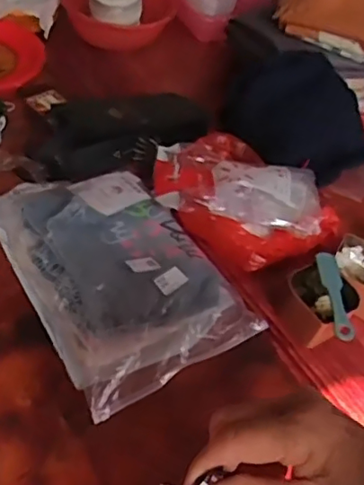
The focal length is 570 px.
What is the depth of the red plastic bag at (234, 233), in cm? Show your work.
Edge pixels: (158, 149), (308, 253)
Real size ≈ 30.7 cm
Apparent size = √((308 − 158)² + (253 − 149)²) = 183 px
Distance = focal length × real size / apparent size = 570 × 30.7 / 183 = 95.6 cm
